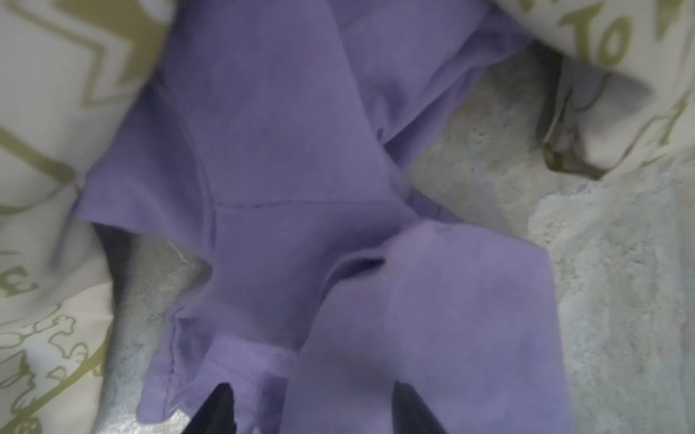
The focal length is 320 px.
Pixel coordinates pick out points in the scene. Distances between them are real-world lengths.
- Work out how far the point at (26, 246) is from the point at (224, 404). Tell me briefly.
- Somewhere around 56 mm.
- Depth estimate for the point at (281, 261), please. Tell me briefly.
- About 74 mm.
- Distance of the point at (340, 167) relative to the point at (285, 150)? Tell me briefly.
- The distance is about 13 mm.
